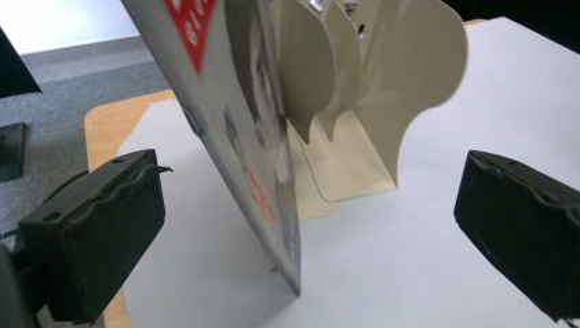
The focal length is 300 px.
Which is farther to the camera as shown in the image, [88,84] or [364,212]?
[88,84]

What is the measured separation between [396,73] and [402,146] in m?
0.102

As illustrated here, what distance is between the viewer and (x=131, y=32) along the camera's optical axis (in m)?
1.515

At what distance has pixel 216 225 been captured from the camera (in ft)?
0.929

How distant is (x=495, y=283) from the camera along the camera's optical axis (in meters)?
0.262

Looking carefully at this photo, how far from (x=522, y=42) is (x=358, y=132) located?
0.436 m

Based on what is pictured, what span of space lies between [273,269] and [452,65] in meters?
0.218

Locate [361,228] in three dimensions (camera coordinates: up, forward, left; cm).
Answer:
(-6.2, 28.9, -7.0)

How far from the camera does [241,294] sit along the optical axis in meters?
0.245

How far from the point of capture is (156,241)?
0.270 metres

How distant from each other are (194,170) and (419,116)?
0.970 ft

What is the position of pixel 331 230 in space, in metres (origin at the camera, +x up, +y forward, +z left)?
(-0.064, 0.285, -0.040)

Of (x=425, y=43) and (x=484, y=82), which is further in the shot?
(x=484, y=82)

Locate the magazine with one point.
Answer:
[233,128]

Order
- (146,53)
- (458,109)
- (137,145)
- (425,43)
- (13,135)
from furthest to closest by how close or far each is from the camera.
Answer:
1. (146,53)
2. (13,135)
3. (458,109)
4. (137,145)
5. (425,43)

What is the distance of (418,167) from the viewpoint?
1.124 feet

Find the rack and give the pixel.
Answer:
(371,108)

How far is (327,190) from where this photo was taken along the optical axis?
314 millimetres

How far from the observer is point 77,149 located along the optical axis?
113.9 centimetres
